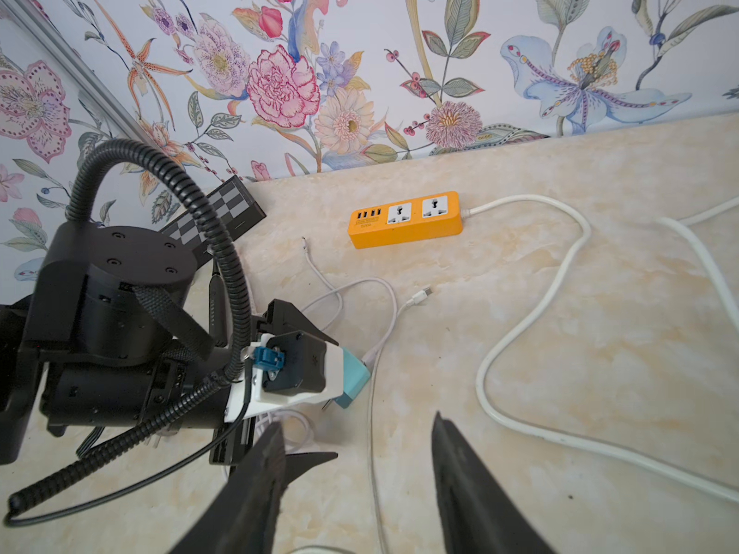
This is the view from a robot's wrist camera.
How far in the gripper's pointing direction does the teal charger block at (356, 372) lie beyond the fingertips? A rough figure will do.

Roughly 0.18m

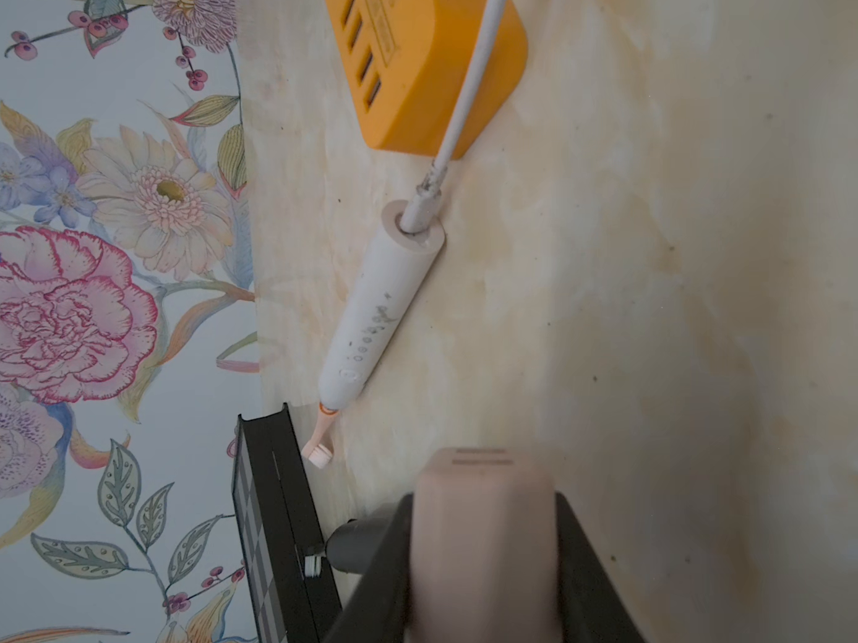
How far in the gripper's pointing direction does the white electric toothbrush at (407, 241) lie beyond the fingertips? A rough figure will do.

Roughly 0.07m

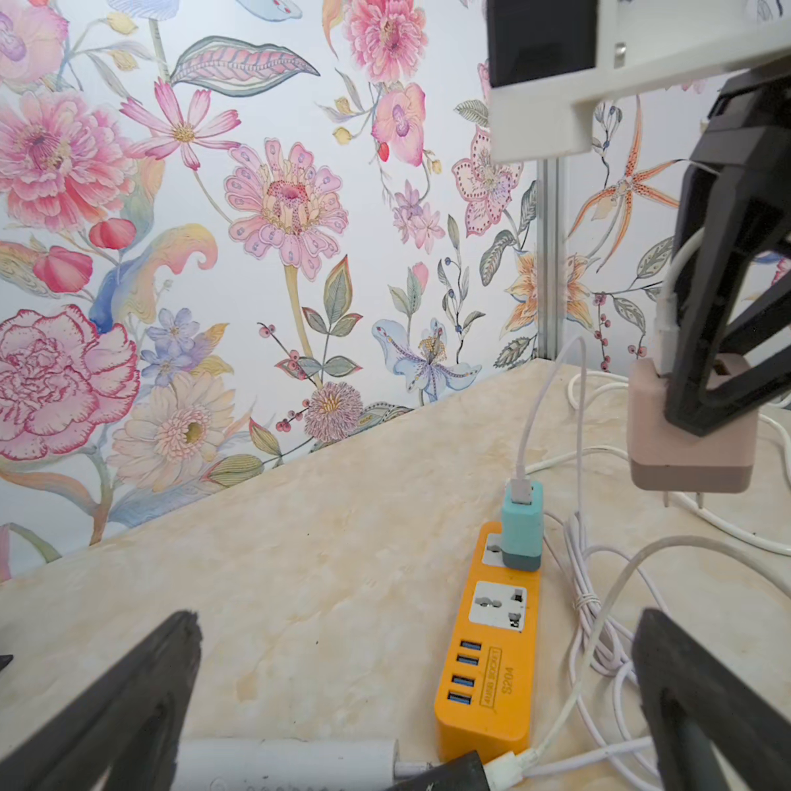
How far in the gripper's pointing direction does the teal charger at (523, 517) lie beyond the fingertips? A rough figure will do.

Roughly 0.17m

